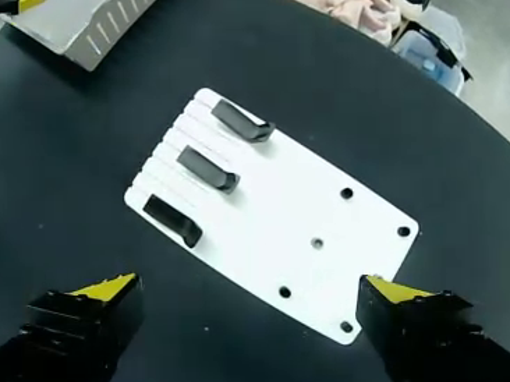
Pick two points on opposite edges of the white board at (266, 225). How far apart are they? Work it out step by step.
Actual span ≈ 15.9 cm
Endpoints: (231, 279), (313, 153)
Span in pixels = √((313 − 231)² + (279 − 153)²) = 150 px
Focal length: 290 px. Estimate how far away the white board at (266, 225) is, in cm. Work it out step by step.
Distance from the camera = focal length × actual span ÷ span in pixels = 290 × 15.9 ÷ 150 = 30.7 cm
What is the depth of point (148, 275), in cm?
29.6
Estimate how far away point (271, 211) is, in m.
0.30
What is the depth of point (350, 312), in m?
0.28
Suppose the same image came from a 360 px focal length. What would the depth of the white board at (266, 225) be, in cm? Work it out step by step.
Distance from the camera = focal length × actual span ÷ span in pixels = 360 × 15.9 ÷ 150 = 38.2 cm
